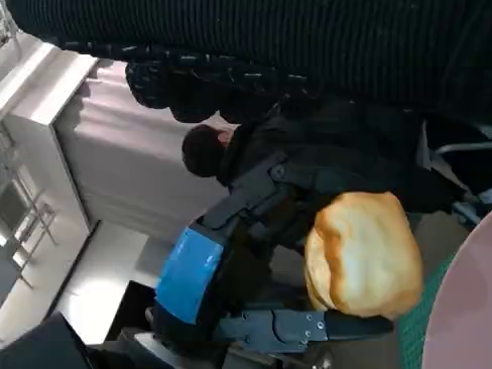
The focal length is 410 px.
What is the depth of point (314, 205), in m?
0.230
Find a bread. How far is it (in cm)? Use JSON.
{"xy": [366, 255], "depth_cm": 18.0}
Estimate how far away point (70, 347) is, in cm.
18.5
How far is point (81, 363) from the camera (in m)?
0.181
